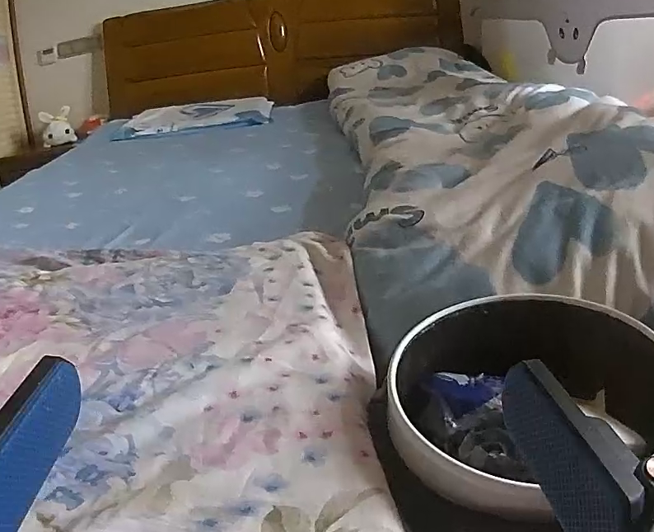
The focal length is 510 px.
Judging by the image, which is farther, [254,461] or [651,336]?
[651,336]

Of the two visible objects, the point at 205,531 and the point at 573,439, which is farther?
the point at 205,531

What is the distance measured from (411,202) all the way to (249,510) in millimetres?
412

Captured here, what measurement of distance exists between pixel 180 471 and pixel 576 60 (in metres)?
1.45

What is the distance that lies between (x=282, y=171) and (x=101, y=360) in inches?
35.53

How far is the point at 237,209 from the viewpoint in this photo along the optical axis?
986mm

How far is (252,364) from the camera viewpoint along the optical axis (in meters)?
0.36

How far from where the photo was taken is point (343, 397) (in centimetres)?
31.9

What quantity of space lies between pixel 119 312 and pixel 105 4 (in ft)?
7.71

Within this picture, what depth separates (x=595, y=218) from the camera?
44.8cm

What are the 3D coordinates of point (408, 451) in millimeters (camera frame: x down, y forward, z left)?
(102, 265, -45)

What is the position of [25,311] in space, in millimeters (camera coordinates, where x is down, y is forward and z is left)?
(54, 463, 313)

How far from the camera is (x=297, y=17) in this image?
2160 millimetres

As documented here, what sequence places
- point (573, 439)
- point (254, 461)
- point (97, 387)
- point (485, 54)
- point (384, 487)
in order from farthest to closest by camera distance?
point (485, 54), point (97, 387), point (254, 461), point (384, 487), point (573, 439)

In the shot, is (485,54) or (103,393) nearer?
(103,393)

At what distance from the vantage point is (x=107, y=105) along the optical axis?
2343 millimetres

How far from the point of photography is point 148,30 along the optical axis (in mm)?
2160

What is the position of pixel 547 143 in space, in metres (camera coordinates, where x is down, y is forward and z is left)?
(-0.179, 0.711, -0.341)

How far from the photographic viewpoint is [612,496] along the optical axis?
0.07m

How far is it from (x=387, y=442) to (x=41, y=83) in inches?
108.31

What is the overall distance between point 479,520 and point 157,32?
2.47m

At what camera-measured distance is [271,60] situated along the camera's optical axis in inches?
87.73

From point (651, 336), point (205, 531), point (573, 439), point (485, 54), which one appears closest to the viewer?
point (573, 439)
